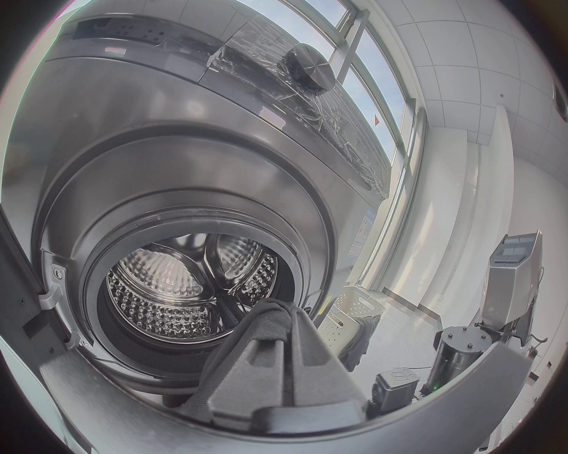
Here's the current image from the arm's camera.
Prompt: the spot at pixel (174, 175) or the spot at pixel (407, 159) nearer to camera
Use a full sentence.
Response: Weighing the spot at pixel (174, 175) against the spot at pixel (407, 159) for camera distance, the nearer is the spot at pixel (174, 175).

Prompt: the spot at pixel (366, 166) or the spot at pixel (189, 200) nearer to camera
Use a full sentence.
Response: Weighing the spot at pixel (366, 166) against the spot at pixel (189, 200) for camera distance, the nearer is the spot at pixel (189, 200).

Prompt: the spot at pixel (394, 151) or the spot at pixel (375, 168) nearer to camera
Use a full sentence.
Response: Weighing the spot at pixel (394, 151) against the spot at pixel (375, 168) for camera distance, the nearer is the spot at pixel (375, 168).

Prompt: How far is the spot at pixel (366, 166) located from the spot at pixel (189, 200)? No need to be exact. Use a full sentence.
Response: Measured point to point, the spot at pixel (366, 166) and the spot at pixel (189, 200) are 10 in apart.

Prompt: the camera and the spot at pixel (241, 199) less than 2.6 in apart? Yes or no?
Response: No

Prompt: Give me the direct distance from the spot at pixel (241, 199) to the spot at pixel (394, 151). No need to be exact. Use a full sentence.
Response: The distance separating the spot at pixel (241, 199) and the spot at pixel (394, 151) is roughly 90 in.

